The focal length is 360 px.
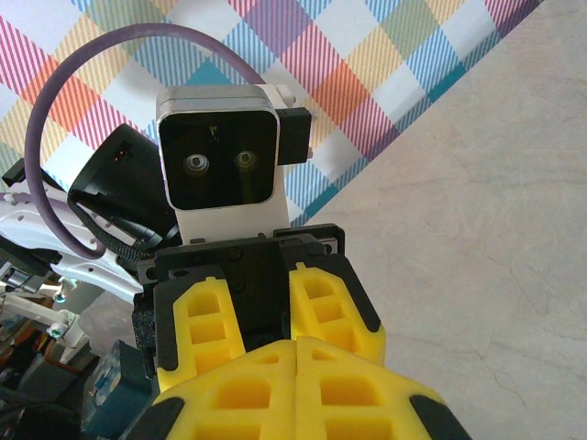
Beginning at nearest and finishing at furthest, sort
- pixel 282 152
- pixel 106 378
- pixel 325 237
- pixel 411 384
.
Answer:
pixel 411 384
pixel 282 152
pixel 325 237
pixel 106 378

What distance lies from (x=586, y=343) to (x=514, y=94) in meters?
0.385

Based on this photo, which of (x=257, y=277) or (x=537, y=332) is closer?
(x=257, y=277)

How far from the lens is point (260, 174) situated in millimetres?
148

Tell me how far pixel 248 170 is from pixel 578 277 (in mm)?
347

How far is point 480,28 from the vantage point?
691 millimetres

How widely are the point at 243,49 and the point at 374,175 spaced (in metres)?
0.322

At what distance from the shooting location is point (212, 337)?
0.117 meters

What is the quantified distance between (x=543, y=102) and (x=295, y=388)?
57.5 centimetres

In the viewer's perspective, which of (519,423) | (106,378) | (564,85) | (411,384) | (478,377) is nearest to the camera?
(411,384)

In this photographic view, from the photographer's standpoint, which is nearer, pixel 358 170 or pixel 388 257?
pixel 388 257

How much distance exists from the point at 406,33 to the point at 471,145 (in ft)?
0.915

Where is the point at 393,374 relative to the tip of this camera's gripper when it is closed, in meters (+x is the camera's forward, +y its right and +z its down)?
(-0.023, 0.019, -0.005)

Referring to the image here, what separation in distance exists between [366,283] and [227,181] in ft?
1.332

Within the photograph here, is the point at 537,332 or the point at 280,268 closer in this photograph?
the point at 280,268

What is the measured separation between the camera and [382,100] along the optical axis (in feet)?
2.348

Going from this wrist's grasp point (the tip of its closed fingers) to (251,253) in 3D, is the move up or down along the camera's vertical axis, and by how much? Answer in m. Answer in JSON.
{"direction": "up", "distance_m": 0.021}

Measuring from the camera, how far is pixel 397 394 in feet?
0.207

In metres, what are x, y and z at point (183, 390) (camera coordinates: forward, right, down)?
(0.066, -0.019, 0.031)

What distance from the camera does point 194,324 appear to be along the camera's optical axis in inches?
4.55

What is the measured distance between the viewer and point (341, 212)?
667 mm

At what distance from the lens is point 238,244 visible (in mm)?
152

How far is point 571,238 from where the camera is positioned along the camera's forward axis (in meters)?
0.354

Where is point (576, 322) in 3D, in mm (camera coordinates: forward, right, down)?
(311, 250, 88)

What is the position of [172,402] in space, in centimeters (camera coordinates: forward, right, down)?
(6.2, -2.0, 3.1)

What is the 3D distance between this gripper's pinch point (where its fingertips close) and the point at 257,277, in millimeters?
66

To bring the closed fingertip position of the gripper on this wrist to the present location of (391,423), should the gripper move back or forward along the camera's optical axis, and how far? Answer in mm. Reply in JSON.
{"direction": "back", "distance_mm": 36}
